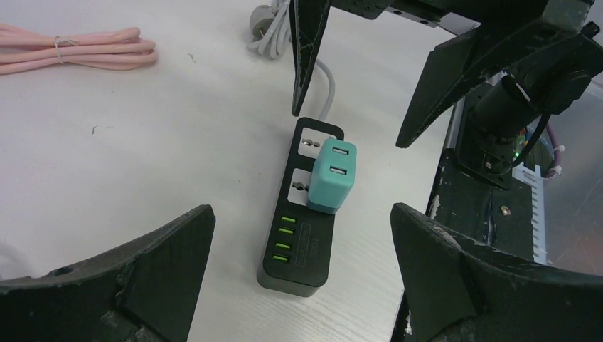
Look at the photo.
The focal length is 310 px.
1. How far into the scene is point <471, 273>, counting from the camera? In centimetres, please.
7.8cm.
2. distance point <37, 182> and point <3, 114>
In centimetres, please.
7.9cm.
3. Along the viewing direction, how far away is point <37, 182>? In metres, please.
0.235m.
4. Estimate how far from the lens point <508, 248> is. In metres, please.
0.306m.
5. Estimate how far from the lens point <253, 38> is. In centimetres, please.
39.9cm.
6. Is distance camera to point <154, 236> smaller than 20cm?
Yes.
